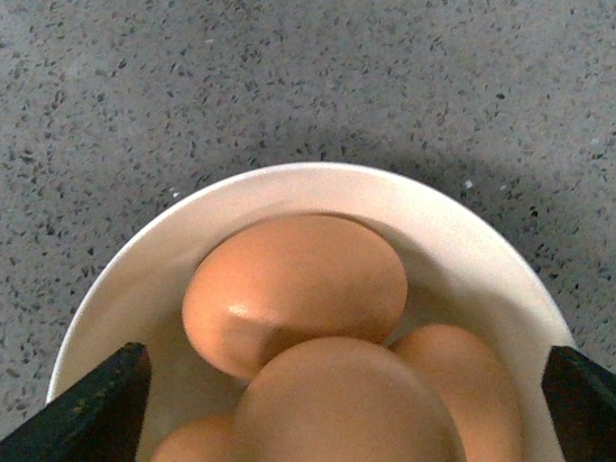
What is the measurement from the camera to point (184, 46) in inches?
7.16

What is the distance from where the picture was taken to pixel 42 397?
5.94 inches

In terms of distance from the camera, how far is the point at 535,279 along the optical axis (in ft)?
0.38

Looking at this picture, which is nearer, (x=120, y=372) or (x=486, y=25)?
(x=120, y=372)

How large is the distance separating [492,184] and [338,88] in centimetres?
6.2

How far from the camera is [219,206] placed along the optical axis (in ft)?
0.40

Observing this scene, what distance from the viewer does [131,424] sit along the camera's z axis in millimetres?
91

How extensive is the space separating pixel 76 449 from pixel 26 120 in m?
0.14

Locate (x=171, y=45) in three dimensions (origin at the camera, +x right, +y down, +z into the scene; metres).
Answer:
(-0.048, -0.065, 0.182)

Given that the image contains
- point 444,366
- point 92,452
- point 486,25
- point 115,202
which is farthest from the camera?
point 486,25

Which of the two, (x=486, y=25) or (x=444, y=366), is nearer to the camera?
(x=444, y=366)

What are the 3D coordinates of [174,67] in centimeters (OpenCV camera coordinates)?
(-4.6, -5.7, 18.0)

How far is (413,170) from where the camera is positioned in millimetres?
174

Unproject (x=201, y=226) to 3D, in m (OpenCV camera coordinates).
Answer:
(-0.025, -0.001, 0.122)

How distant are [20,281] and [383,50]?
0.471 feet

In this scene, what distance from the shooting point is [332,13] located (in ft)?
0.62

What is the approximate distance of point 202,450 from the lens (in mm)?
116

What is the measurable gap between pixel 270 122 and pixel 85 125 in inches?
2.44

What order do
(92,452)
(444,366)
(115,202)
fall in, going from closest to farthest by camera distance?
(92,452) → (444,366) → (115,202)

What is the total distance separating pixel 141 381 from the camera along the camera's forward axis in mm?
96

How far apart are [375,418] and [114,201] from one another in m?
0.12

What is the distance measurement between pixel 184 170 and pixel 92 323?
71mm

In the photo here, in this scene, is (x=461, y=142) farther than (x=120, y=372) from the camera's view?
Yes
